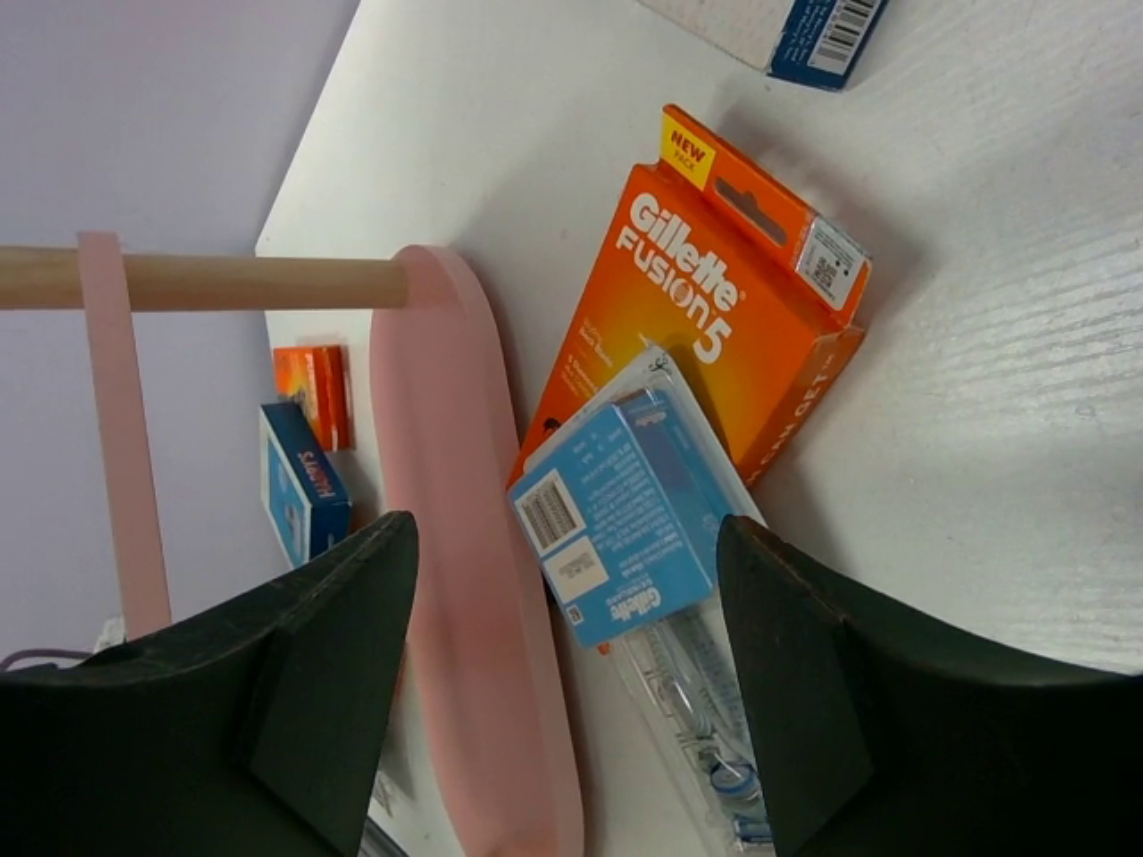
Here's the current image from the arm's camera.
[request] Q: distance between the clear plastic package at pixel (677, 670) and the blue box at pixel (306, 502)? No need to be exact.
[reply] 444 millimeters or so.
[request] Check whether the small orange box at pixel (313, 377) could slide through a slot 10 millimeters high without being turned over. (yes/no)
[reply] No.
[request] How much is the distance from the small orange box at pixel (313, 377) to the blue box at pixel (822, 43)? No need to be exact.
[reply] roughly 560 millimeters
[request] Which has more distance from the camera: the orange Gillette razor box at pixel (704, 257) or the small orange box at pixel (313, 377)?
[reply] The small orange box lies farther out.
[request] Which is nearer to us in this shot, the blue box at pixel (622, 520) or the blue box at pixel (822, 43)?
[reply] That would be the blue box at pixel (822, 43).
